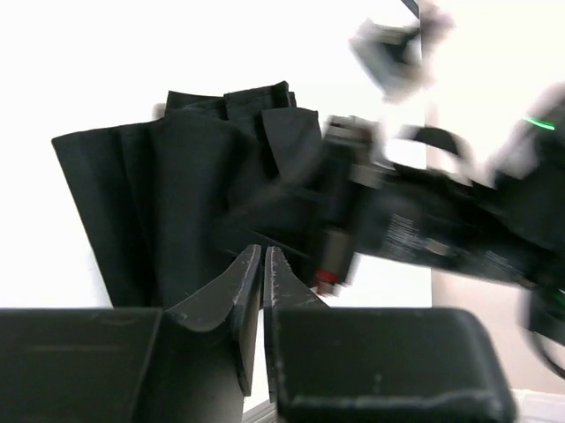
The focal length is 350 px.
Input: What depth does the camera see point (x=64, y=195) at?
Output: 0.249 metres
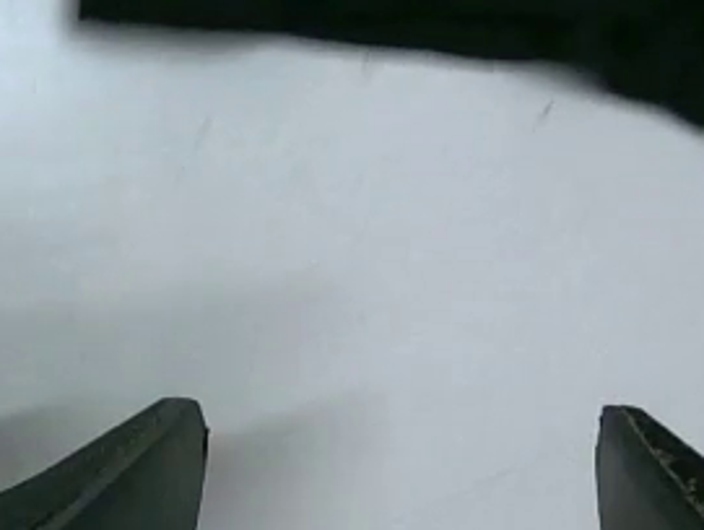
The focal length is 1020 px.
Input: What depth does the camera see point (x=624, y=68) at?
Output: 0.250 metres
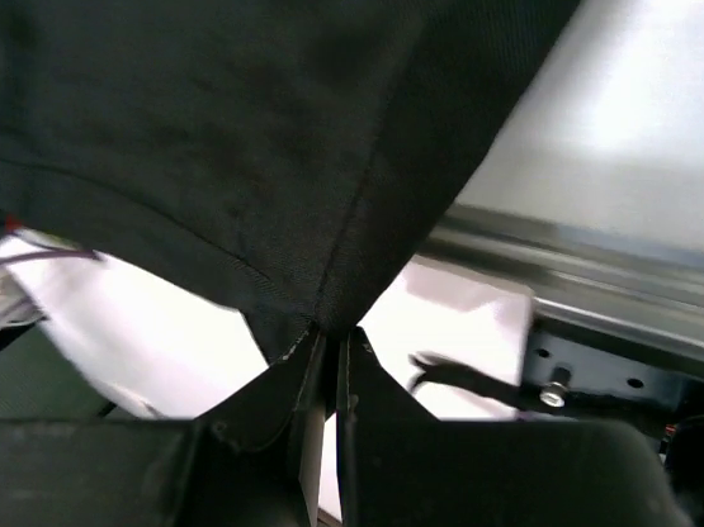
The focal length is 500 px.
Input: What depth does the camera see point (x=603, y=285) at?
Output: 0.213 metres
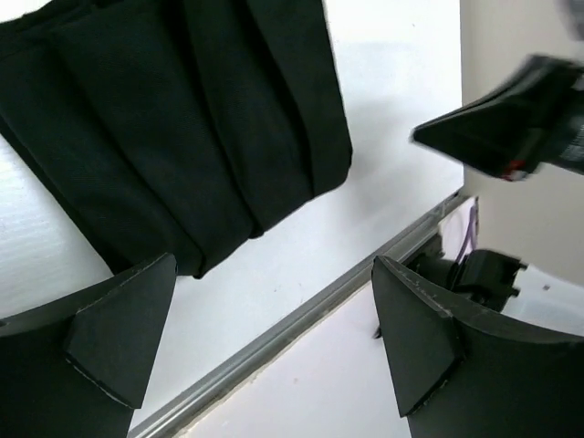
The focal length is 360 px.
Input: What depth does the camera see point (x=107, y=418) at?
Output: 0.095 metres
